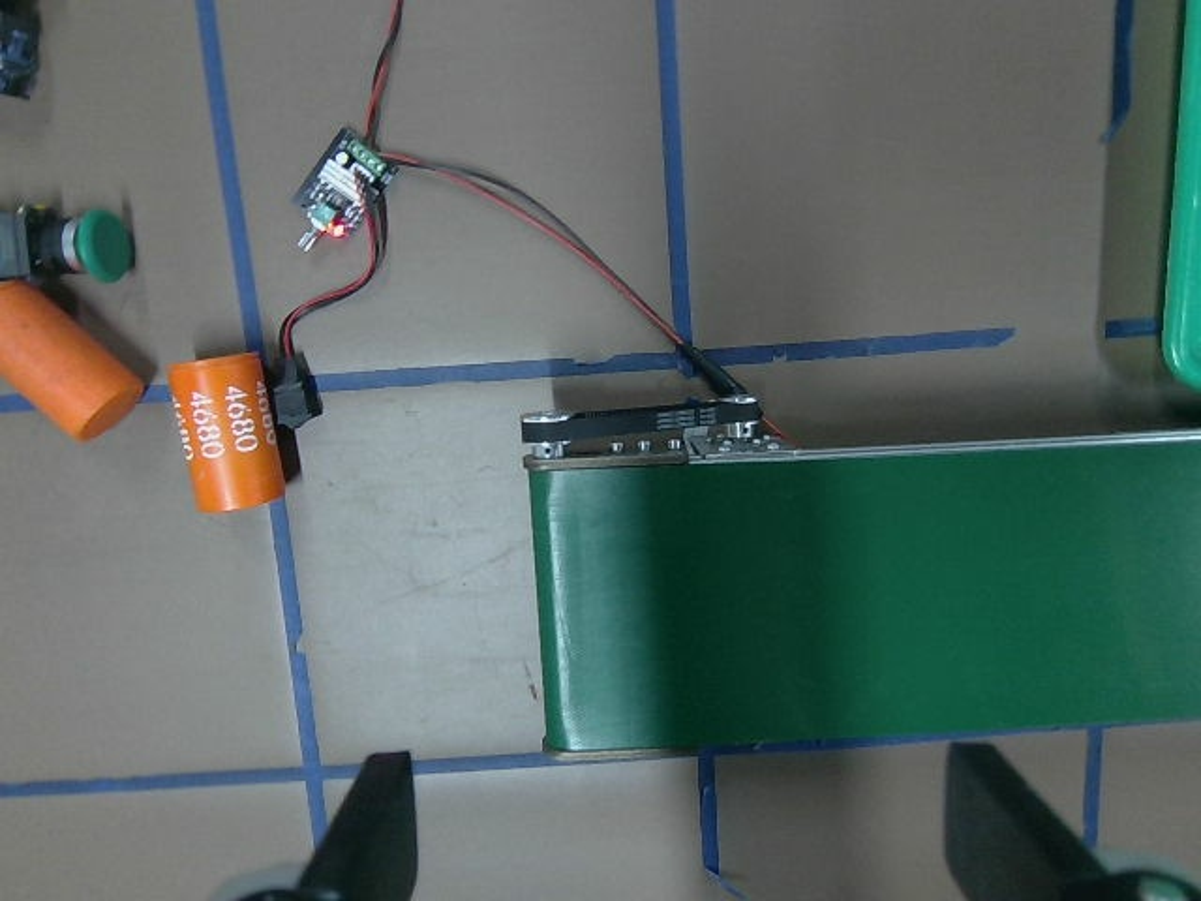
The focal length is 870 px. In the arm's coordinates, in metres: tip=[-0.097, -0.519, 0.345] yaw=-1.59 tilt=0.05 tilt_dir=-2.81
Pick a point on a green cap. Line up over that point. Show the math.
Green cap: pixel (102, 239)
Going straight down, the gripper lands at: (625, 482)
Error right in the image ≈ -0.268 m
Error up in the image ≈ 0.126 m
Image right, in the arm's axes = (cos(yaw), sin(yaw)) = (cos(-1.59), sin(-1.59)) = (-0.019, -1.000)
Image up, in the arm's axes = (-sin(yaw), cos(yaw)) = (1.000, -0.019)
Move = error right × image right + error up × image up = -0.268 × (-0.019, -1.000) + 0.126 × (1.000, -0.019) = (0.131, 0.266) m
Target = tip + move = (-0.097, -0.519) + (0.131, 0.266) = (0.034, -0.253) m
Length of the move = √(0.131² + 0.266²) = 0.297 m
Lined up before the move (within 0.02 m)? 0.297 ≥ 0.02, so no
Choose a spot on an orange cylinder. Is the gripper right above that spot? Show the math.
Orange cylinder: pixel (222, 402)
Going straight down, the gripper lands at: (625, 482)
Error right in the image ≈ -0.206 m
Error up in the image ≈ 0.041 m
Image right, in the arm's axes = (cos(yaw), sin(yaw)) = (cos(-1.59), sin(-1.59)) = (-0.019, -1.000)
Image up, in the arm's axes = (-sin(yaw), cos(yaw)) = (1.000, -0.019)
Move = error right × image right + error up × image up = -0.206 × (-0.019, -1.000) + 0.041 × (1.000, -0.019) = (0.045, 0.205) m
Target = tip + move = (-0.097, -0.519) + (0.045, 0.205) = (-0.052, -0.314) m
Length of the move = √(0.045² + 0.205²) = 0.210 m
Lined up (within 0.02 m)? 0.210 ≥ 0.02, so no
